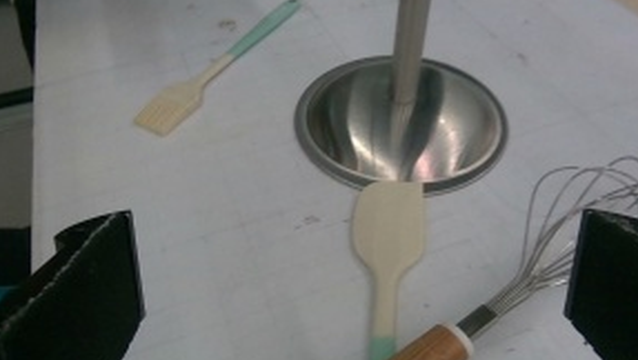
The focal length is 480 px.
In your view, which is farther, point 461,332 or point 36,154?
point 36,154

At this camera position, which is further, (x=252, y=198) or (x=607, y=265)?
(x=252, y=198)

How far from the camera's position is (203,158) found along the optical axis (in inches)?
12.79

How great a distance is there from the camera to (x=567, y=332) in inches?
9.24

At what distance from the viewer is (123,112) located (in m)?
0.362

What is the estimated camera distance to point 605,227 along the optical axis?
3.29 inches

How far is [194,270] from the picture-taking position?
0.865ft

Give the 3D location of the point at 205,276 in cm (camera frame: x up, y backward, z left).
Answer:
(-5.3, -26.1, 6.3)

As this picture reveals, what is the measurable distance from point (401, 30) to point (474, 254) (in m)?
0.137

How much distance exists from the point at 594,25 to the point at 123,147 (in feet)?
1.294

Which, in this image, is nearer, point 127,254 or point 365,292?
point 127,254

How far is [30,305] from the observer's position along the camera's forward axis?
0.059 m

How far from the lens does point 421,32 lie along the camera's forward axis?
29.2cm

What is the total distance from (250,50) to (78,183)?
18.0 cm

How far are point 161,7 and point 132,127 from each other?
17.5 centimetres

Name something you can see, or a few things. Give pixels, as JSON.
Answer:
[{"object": "mint-green handle", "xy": [383, 354]}, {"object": "wire whisk", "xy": [452, 347]}]

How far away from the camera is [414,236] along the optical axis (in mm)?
273

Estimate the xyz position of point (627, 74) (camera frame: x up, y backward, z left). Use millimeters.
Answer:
(79, -376, -232)
